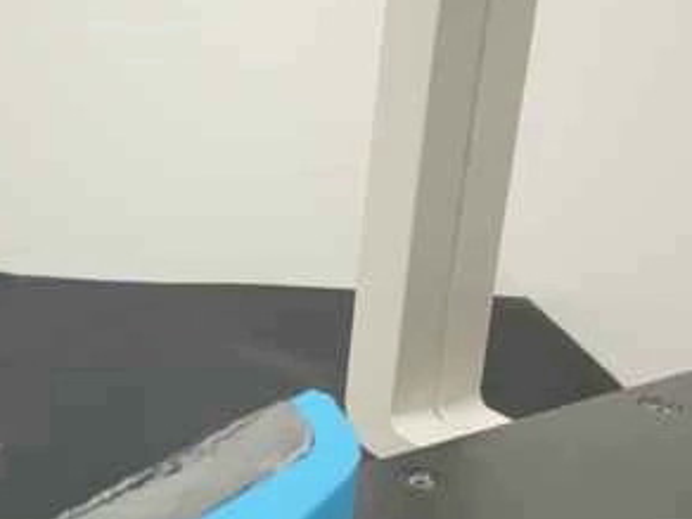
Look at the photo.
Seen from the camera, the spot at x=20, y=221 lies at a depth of 106.1cm.
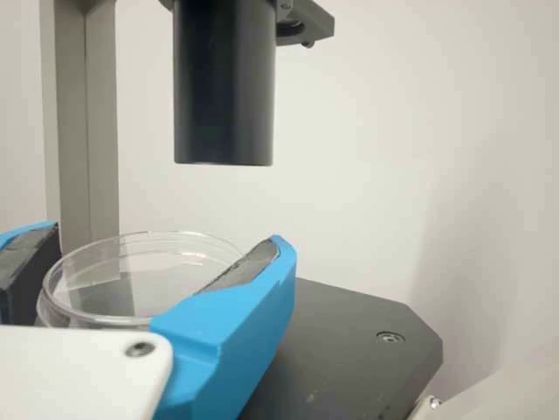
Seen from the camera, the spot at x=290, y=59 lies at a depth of 41.3cm.
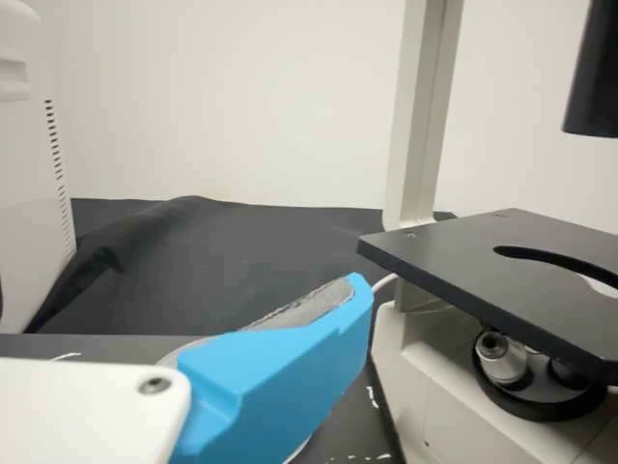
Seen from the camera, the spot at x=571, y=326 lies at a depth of 19.3cm.
